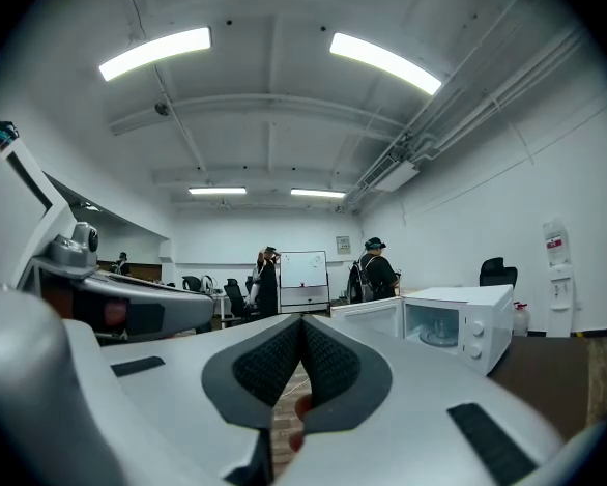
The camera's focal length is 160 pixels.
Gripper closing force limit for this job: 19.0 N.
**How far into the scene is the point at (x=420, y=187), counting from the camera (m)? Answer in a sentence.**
Seen from the camera, the point at (x=420, y=187) lies at a depth of 2.65 m.

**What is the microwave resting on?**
A brown tabletop.

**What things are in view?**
A gripper, an open microwave, a whiteboard, office chairs, people and ceiling lights are in view.

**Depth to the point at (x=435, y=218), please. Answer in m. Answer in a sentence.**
The point at (x=435, y=218) appears at a camera distance of 2.36 m.

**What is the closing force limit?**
The gripper closing force limit is 19.0 N.

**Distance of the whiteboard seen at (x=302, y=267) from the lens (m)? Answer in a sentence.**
The camera sees the whiteboard seen at (x=302, y=267) at a depth of 3.93 m.

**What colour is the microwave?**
White.

